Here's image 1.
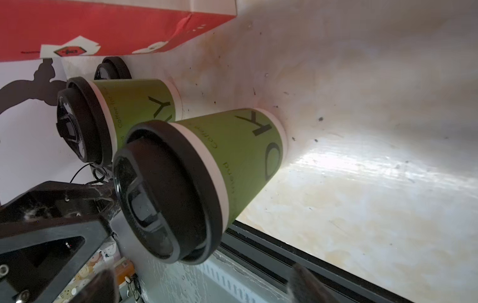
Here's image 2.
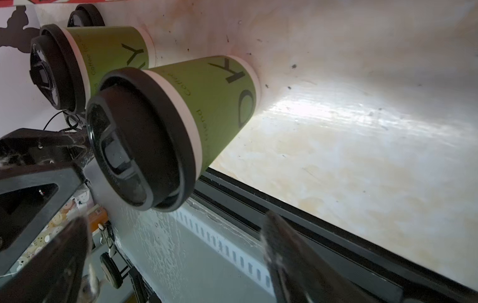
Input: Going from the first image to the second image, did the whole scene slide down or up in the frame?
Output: up
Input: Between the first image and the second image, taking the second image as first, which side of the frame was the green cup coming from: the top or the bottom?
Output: the top
